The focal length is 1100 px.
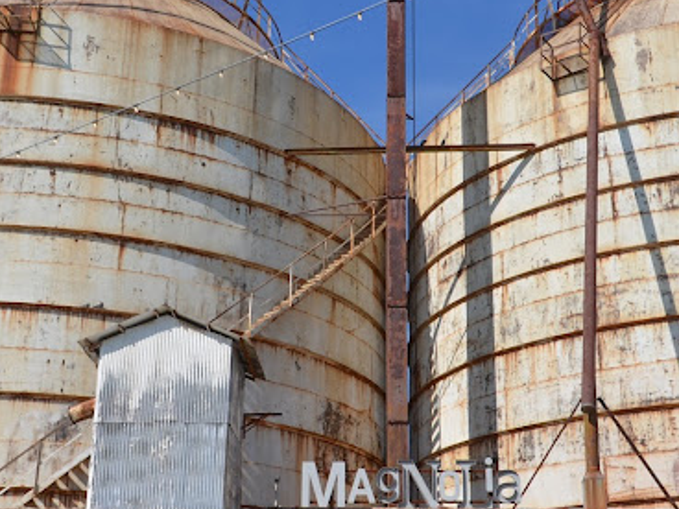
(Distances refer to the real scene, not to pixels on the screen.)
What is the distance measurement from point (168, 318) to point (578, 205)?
10.4 m

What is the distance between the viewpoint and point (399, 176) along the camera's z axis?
26820 mm

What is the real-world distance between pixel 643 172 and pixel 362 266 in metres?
7.87

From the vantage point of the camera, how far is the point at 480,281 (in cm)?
2718

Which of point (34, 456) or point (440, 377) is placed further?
point (440, 377)

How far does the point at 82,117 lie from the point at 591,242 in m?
11.7

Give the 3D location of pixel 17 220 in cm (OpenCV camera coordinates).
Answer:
(-694, -73, 2398)

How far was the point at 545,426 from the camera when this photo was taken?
2425 centimetres

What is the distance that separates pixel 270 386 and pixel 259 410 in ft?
2.13

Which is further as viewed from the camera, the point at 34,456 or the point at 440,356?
the point at 440,356

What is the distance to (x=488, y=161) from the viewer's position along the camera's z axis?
28.2m

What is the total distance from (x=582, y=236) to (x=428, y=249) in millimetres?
5893

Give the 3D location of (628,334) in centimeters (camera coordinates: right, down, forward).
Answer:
(626, 174, 2360)

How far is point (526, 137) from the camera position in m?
27.3

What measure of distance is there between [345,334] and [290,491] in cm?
466

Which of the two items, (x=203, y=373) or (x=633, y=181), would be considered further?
(x=633, y=181)

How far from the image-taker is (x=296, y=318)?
85.5 ft

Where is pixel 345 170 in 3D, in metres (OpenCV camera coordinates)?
(0.18, -2.23, 29.32)

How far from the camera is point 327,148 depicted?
93.5ft

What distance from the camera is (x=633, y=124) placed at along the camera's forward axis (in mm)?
25210

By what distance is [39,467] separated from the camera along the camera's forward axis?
2202cm
